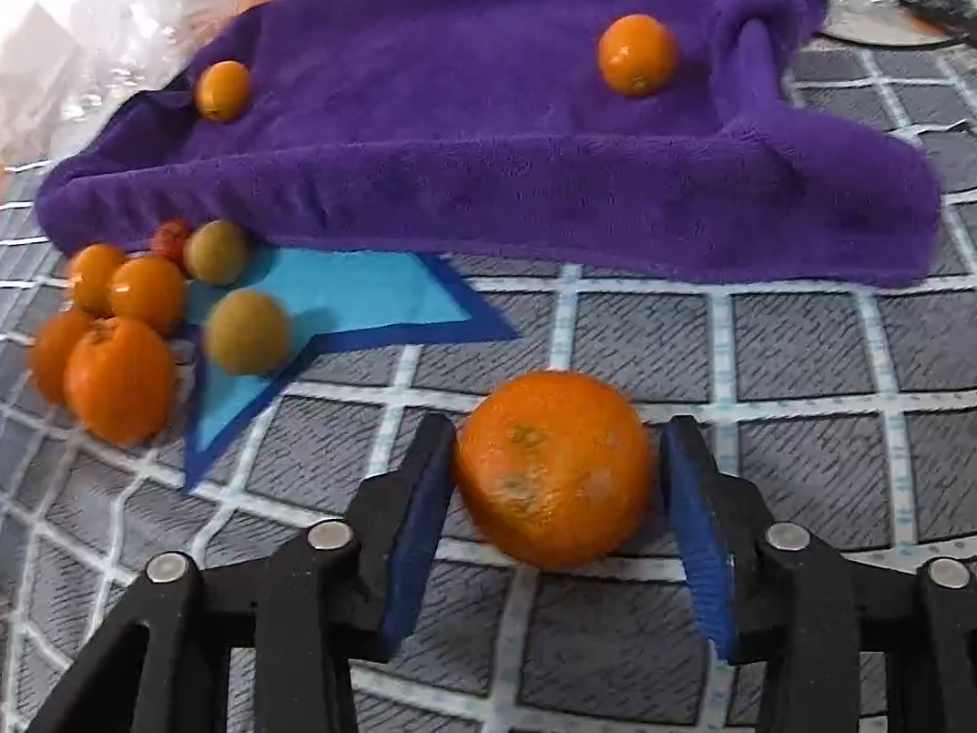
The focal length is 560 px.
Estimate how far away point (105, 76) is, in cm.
32.4
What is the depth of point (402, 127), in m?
0.229
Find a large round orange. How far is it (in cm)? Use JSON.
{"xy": [554, 465], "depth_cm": 9.5}
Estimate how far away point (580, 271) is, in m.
0.166
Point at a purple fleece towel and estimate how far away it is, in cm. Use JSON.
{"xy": [433, 108], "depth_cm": 23.5}
